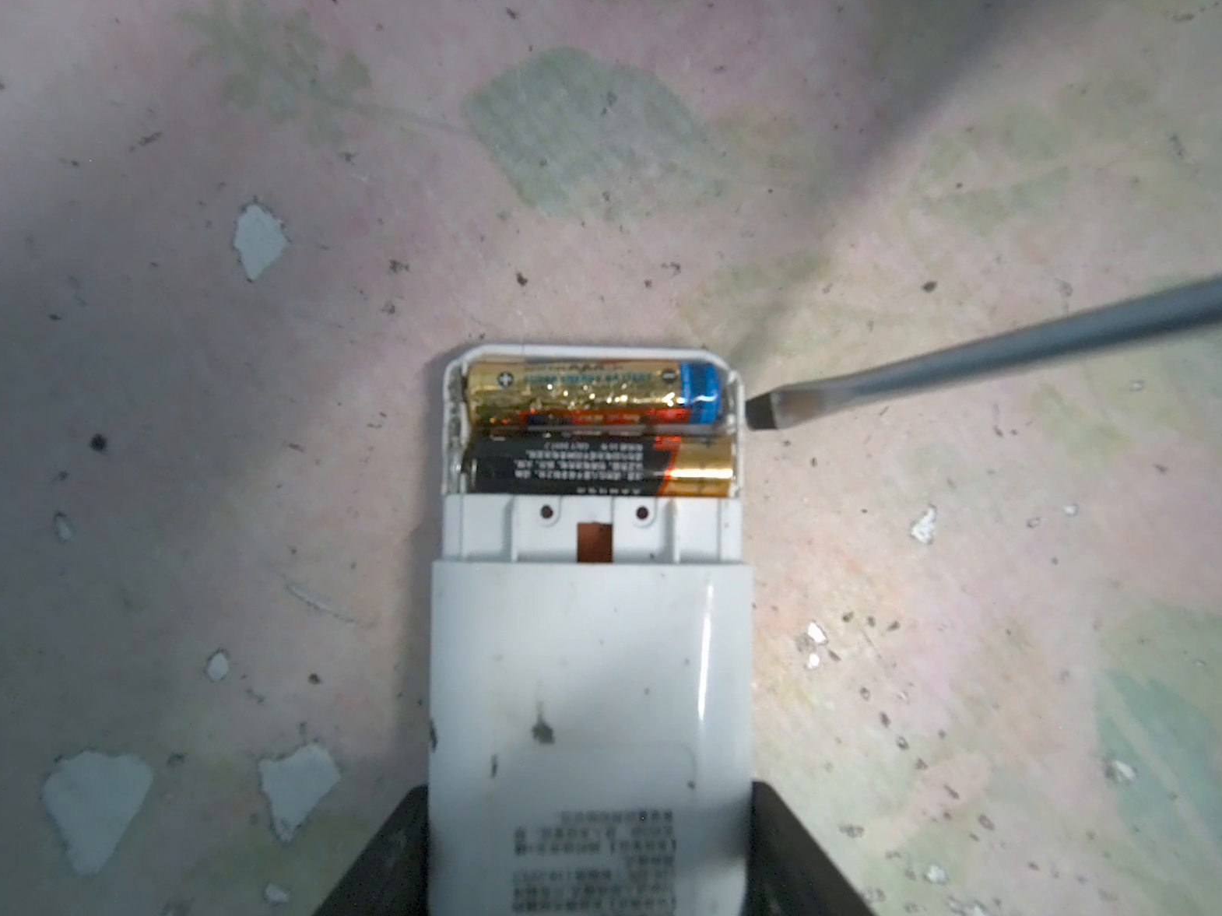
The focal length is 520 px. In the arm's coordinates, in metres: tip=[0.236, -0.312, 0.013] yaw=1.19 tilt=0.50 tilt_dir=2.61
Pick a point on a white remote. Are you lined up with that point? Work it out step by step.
White remote: at (588, 682)
Going straight down, the gripper lands at: (581, 808)
Offset right in the picture ≈ 0.001 m
Offset up in the picture ≈ 0.025 m
Picture right, in the arm's axes = (cos(yaw), sin(yaw)) = (cos(1.19), sin(1.19)) = (0.372, 0.928)
Picture up, in the arm's axes = (-sin(yaw), cos(yaw)) = (-0.928, 0.372)
Move = offset right × picture right + offset up × picture up = 0.001 × (0.372, 0.928) + 0.025 × (-0.928, 0.372) = (-0.023, 0.010) m
New position = tip + move = (0.236, -0.312) + (-0.023, 0.010) = (0.213, -0.302) m
Distance to move = √((-0.023)² + 0.010²) = 0.025 m
Lined up (within 0.02 m)? 0.025 ≥ 0.02, so no
